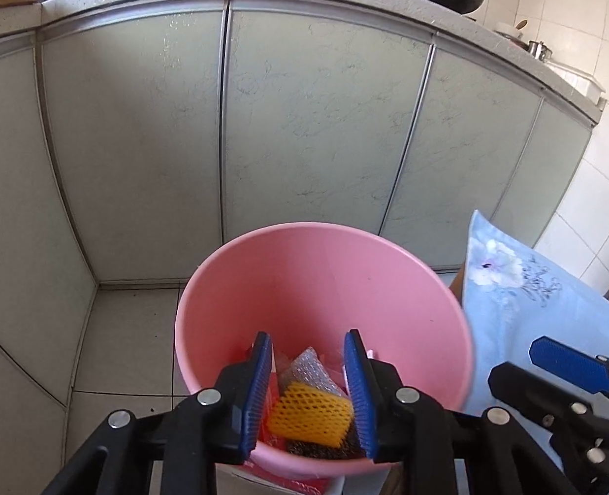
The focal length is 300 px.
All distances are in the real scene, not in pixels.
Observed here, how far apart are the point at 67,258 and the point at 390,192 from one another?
2.592 ft

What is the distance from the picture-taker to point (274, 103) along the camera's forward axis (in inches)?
20.51

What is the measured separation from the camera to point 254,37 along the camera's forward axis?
429mm

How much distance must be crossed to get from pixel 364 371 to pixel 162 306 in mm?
783

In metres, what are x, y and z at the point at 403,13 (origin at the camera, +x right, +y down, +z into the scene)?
(0.178, -0.436, 0.416)

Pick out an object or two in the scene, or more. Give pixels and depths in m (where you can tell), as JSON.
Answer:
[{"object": "yellow foam net", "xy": [309, 415]}, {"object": "tile floor", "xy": [130, 323], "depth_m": 0.690}, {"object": "pink bucket", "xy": [322, 284], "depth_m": 0.326}, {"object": "grey-green cabinet doors", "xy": [312, 117], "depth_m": 0.554}, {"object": "blue floral cloth", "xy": [533, 305], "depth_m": 0.250}]

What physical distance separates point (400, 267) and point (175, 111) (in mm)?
475

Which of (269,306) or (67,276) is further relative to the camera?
(67,276)

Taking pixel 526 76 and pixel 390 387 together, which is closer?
pixel 390 387

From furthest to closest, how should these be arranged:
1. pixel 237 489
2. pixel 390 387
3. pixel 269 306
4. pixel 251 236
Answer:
1. pixel 237 489
2. pixel 269 306
3. pixel 251 236
4. pixel 390 387

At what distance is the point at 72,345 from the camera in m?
0.545

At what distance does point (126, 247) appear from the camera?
65.6 centimetres

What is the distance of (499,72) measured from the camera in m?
0.515

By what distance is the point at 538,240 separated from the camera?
97.2 cm

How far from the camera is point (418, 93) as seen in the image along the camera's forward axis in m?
0.546

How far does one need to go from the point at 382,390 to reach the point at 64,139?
68.4 centimetres

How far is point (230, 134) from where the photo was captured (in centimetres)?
54.5

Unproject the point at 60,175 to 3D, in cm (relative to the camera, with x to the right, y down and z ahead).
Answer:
(-53.0, -16.5, 49.0)
